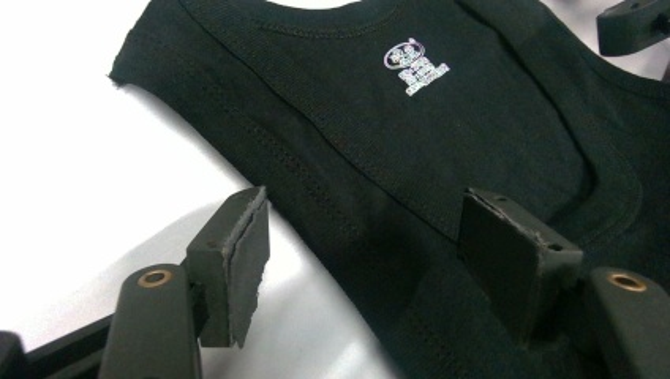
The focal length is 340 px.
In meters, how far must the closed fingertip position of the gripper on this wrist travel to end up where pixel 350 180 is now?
0.01

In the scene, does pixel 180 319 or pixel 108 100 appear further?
pixel 108 100

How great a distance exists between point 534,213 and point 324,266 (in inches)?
3.63

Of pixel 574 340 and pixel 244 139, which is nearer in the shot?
pixel 574 340

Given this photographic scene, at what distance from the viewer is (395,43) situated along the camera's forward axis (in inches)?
6.06

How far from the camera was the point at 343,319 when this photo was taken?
10.8cm

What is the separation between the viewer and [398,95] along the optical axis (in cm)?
14.4

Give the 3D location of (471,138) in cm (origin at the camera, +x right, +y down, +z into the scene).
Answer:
(5.9, -2.2, 14.7)

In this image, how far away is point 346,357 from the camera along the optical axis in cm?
10.4

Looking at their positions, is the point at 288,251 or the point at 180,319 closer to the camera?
the point at 180,319

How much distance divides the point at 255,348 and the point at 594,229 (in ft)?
0.47

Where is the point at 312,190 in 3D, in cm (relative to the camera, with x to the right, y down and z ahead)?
(-0.8, 0.0, 11.7)

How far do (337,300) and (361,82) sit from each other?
8.5cm

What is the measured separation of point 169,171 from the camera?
0.11 m

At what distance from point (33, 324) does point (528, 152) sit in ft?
0.60

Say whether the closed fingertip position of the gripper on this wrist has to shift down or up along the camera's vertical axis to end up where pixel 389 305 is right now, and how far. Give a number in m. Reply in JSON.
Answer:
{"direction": "down", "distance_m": 0.030}

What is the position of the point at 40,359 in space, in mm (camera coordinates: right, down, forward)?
(-45, 26, 52)

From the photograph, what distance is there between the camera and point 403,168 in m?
0.13

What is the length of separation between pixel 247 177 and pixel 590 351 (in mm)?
95

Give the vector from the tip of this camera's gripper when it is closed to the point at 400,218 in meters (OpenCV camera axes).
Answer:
(0.014, 0.003, 0.010)

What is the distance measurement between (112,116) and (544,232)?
0.13 meters

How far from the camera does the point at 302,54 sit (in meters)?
0.14

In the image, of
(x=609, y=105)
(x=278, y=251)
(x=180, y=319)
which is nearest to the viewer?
(x=180, y=319)

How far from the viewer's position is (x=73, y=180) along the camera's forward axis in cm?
10.0

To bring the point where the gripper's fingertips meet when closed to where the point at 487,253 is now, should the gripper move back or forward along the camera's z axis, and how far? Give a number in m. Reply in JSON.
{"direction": "back", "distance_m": 0.030}

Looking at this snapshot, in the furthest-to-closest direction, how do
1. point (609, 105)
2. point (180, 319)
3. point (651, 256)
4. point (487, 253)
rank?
point (609, 105) > point (651, 256) > point (487, 253) > point (180, 319)

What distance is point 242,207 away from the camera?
80mm
